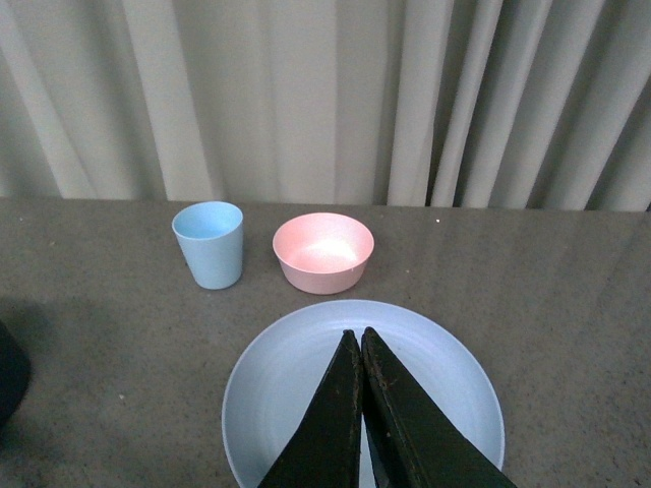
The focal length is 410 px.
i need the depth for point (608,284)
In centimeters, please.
49.4 centimeters
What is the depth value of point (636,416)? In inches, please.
13.7 inches
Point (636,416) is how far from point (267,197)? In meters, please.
0.535 meters
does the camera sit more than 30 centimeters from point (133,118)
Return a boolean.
True
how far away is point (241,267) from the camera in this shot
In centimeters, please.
48.8 centimeters
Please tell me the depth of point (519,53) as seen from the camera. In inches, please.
19.0 inches
